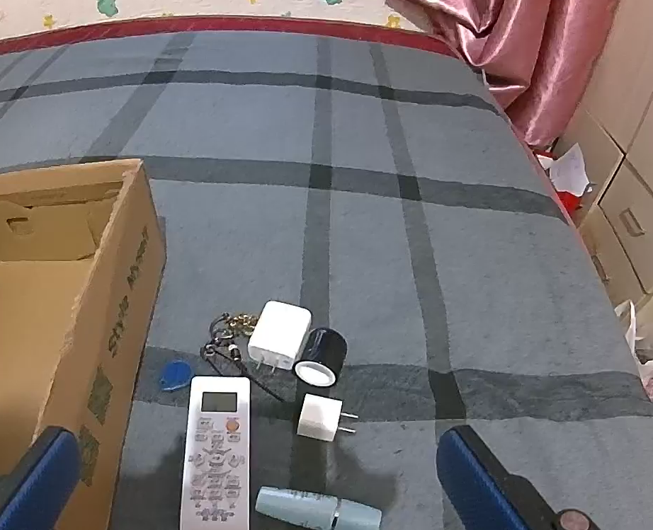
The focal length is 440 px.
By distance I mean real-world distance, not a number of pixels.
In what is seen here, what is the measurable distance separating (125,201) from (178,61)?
0.60 metres

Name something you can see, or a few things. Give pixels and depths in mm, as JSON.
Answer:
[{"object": "remote", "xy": [217, 456], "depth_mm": 283}, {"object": "plaid bed", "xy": [411, 272], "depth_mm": 454}]

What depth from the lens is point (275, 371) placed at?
1.163 feet

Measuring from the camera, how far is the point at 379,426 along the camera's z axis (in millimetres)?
329

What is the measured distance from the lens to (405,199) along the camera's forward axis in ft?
1.79

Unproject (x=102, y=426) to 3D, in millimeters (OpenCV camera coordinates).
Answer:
(-145, 105, 244)

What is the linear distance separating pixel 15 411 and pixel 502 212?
0.60 m

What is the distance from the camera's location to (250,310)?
15.53 inches

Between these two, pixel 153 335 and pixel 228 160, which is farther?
pixel 228 160

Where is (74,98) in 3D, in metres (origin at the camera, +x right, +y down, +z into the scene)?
(-0.450, -0.321, 0.665)

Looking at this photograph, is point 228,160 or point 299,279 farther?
point 228,160

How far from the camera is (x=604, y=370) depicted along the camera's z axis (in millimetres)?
384

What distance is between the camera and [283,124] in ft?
2.10

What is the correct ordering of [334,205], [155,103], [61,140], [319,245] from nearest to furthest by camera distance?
[319,245]
[334,205]
[61,140]
[155,103]

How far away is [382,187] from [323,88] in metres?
0.30

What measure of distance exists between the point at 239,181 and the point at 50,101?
46.6 centimetres

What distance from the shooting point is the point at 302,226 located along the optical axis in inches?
19.11

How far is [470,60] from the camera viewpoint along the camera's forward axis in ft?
3.75
